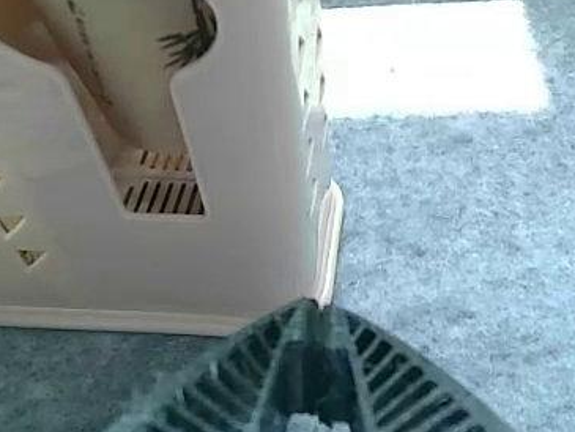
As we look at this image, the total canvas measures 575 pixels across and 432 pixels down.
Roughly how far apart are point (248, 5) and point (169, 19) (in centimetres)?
1.9

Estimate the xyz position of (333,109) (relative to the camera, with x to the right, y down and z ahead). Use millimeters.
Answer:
(19, -45, 297)

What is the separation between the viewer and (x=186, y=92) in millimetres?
154

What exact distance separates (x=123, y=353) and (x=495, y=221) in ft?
0.434

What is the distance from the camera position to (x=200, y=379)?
4.19 inches

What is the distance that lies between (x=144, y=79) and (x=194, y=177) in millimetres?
34

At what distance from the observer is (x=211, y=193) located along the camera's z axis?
18.0cm

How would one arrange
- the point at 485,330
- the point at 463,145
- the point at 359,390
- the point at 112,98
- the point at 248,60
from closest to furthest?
the point at 359,390 < the point at 248,60 < the point at 112,98 < the point at 485,330 < the point at 463,145

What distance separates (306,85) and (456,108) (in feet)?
0.440

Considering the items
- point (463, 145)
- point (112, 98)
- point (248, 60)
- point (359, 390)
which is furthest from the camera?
point (463, 145)

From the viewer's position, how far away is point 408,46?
32.3cm

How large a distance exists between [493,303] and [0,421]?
0.152m

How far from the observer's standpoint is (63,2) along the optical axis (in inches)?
5.78

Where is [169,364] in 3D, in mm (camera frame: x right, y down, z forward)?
(-36, 45, 225)

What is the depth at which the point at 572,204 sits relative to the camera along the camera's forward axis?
0.822ft

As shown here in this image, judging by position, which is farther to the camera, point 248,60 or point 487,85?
point 487,85

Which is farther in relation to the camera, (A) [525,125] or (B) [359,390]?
(A) [525,125]

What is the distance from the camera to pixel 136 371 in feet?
0.736

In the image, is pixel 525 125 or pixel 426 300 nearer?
pixel 426 300

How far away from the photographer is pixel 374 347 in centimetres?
11.5

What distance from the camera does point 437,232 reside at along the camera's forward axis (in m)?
0.248

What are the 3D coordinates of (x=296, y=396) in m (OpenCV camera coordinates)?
(0.002, 0.030, 0.120)

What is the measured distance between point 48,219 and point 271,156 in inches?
2.70
